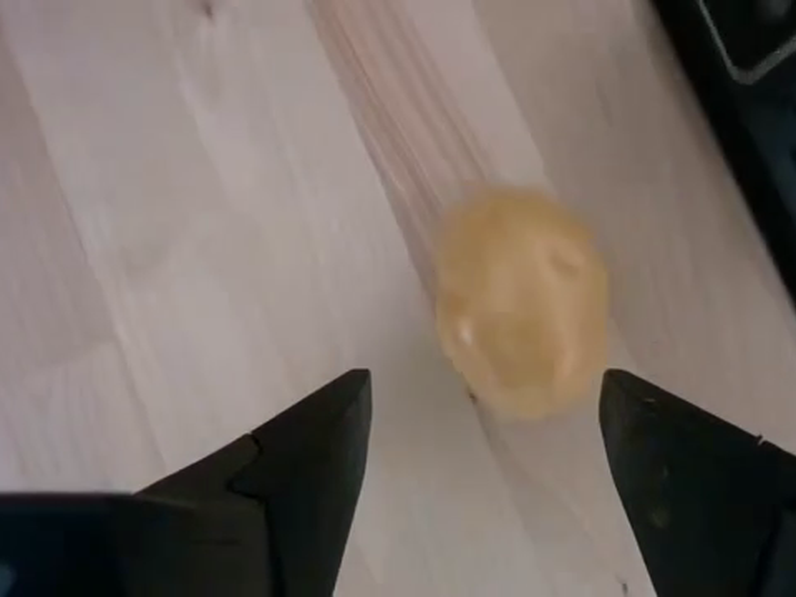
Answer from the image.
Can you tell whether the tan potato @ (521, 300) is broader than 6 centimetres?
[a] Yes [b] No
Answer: [b]
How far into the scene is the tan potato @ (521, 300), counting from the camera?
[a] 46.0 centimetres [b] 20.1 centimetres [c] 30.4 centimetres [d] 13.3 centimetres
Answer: [d]
